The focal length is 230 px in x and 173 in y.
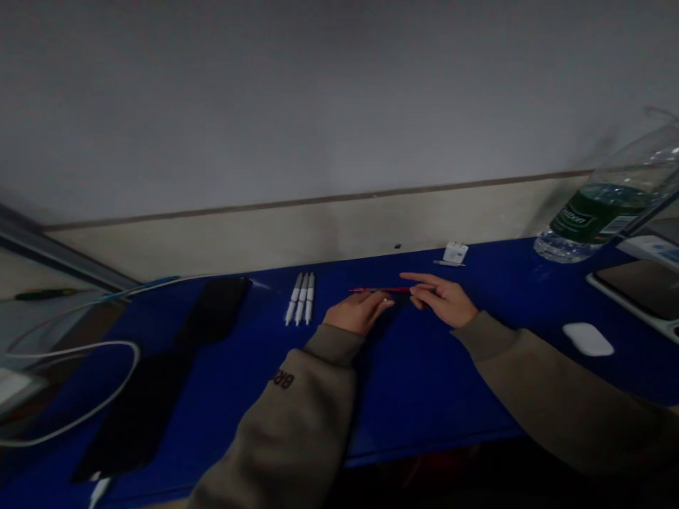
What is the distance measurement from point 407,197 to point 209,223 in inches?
15.12

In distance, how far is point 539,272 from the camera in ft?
1.44

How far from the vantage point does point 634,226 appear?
1.401ft

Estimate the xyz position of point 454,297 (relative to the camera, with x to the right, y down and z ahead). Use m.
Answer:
(0.163, 0.082, 0.303)

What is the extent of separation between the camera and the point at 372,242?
47.9cm

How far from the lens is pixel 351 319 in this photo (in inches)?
12.39

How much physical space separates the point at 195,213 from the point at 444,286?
440 millimetres

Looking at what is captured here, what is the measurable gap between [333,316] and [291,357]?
0.08 meters

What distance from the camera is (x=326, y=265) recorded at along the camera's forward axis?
1.810ft

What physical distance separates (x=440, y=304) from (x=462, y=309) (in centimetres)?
3.3

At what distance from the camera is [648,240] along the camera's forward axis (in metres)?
0.37

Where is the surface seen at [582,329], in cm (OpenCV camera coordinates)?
(36.1, 14.9, 28.0)

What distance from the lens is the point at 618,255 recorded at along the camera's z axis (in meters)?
0.39

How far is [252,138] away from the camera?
1.305 ft

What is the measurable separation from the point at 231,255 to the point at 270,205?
0.20 metres

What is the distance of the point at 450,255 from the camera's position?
441 mm

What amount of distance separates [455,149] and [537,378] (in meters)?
0.44

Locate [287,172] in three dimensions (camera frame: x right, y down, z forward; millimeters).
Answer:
(-79, -173, 394)
